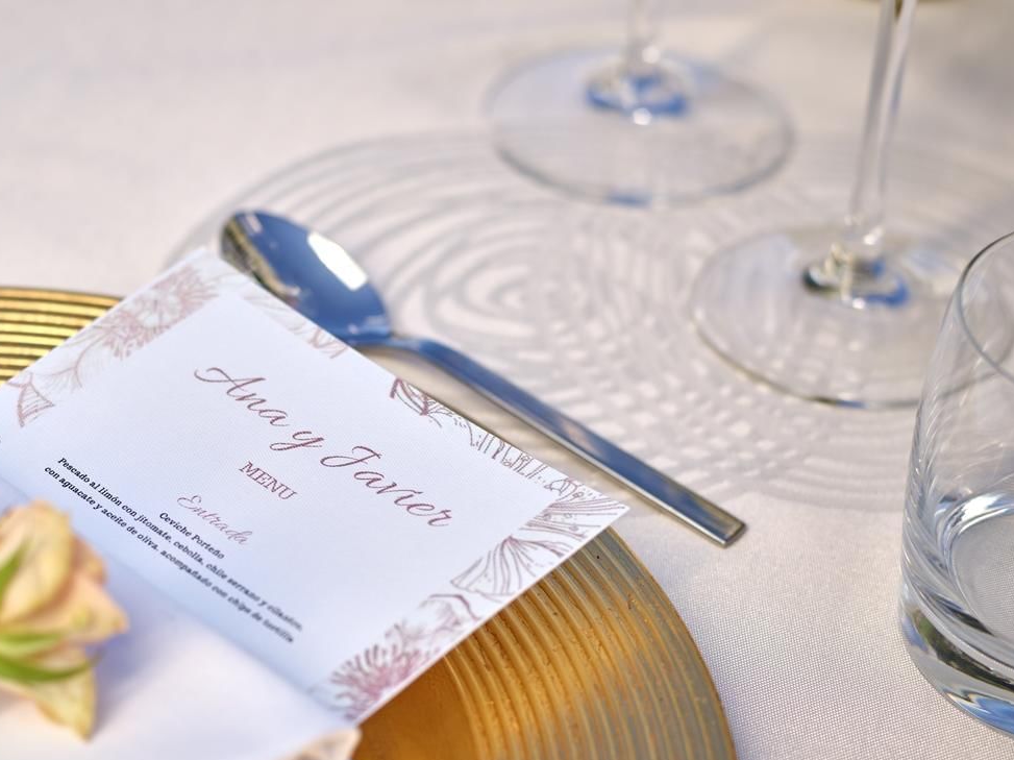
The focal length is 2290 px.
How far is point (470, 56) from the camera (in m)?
0.706
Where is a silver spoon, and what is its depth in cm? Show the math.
Position in the image: (371, 327)
Edge pixels: (226, 227), (736, 538)
Span in pixels = sqrt((736 - 226)^2 + (538 - 227)^2) = 597 px
Actual span ≈ 15.2 cm
Distance = focal length * actual span / span in pixels = 2290 * 15.2 / 597 = 58.3 cm
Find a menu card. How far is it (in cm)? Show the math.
Position in the image: (279, 483)
Edge pixels: (15, 377), (529, 583)
Span in pixels = sqrt((529 - 15)^2 + (583 - 377)^2) = 554 px
Actual span ≈ 11.7 cm
Distance = focal length * actual span / span in pixels = 2290 * 11.7 / 554 = 48.4 cm
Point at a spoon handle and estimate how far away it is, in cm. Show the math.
Position in the image: (583, 439)
Edge pixels: (396, 336), (736, 536)
Span in pixels = sqrt((736 - 396)^2 + (536 - 336)^2) = 394 px
Actual span ≈ 9.3 cm
Distance = focal length * actual span / span in pixels = 2290 * 9.3 / 394 = 54.1 cm
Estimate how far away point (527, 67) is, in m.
0.703
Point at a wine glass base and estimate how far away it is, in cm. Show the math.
Position in the image: (636, 129)
Edge pixels: (486, 108), (790, 146)
Span in pixels = sqrt((790 - 486)^2 + (146 - 108)^2) = 306 px
Actual span ≈ 8.9 cm
Distance = focal length * actual span / span in pixels = 2290 * 8.9 / 306 = 66.6 cm
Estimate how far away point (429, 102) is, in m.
0.684
